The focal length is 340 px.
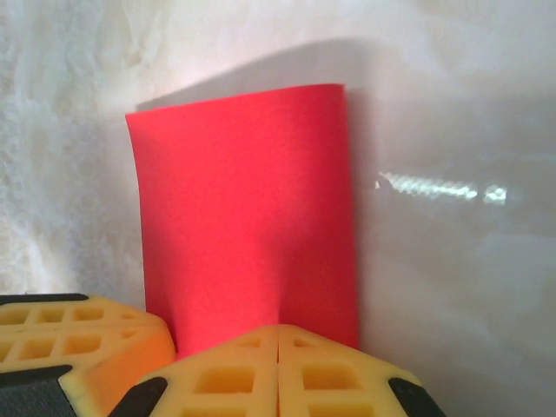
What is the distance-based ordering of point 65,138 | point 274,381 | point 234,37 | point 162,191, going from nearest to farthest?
1. point 274,381
2. point 234,37
3. point 162,191
4. point 65,138

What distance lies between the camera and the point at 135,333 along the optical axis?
0.379 ft

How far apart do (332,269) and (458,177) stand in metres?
0.034

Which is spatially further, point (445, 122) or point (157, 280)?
point (157, 280)

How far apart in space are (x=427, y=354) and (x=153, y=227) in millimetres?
99

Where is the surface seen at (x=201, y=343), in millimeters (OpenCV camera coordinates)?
(-27, 45, 117)

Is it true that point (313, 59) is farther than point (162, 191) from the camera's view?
No

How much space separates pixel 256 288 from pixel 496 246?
0.196 ft

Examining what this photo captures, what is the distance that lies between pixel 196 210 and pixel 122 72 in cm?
6.6

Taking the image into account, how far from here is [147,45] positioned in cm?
11.7

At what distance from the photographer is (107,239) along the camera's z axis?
152 millimetres

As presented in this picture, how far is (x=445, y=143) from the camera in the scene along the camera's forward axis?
0.211ft

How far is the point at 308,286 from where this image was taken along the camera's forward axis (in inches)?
3.34

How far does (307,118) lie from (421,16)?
0.029 m

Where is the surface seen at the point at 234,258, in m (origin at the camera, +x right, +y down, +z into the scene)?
(-0.013, 0.014, 0.101)

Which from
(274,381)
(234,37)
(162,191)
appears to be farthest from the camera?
(162,191)

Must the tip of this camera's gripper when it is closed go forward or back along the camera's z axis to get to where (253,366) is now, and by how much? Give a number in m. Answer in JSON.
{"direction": "back", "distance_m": 0.025}

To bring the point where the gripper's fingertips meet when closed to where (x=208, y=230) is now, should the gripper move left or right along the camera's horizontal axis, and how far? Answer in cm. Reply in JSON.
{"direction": "left", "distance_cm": 2.2}

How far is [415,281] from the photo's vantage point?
71mm

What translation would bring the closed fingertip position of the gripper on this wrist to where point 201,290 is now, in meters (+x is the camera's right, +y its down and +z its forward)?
(-0.026, -0.009, 0.019)

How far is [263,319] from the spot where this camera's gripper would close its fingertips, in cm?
0.8

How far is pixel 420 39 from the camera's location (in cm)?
6.5

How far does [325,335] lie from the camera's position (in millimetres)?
84

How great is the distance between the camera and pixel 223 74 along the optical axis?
97 mm

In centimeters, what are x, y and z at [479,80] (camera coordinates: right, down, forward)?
(3.5, -2.3, 6.0)

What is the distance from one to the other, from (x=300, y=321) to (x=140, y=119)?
0.087 metres

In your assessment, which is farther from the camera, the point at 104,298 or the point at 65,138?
the point at 65,138
